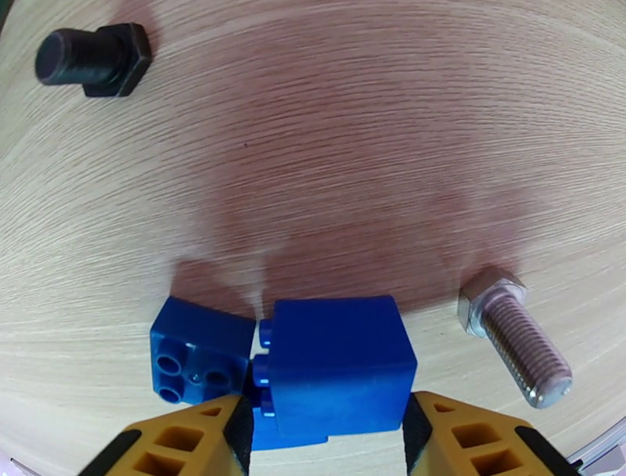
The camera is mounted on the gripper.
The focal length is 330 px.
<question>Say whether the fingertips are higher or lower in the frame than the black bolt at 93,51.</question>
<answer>In the frame, the fingertips appear lower than the black bolt at 93,51.</answer>
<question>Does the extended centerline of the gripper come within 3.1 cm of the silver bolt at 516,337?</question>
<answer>No.</answer>
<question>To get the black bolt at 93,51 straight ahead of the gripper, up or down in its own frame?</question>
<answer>You'd move up.</answer>
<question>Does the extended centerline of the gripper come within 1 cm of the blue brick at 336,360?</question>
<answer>No.</answer>
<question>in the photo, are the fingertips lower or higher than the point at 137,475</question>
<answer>The fingertips are higher in the photo.</answer>
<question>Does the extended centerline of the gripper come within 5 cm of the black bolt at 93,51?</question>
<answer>No.</answer>
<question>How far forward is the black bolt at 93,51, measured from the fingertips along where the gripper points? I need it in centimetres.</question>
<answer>It's 0.6 cm.</answer>
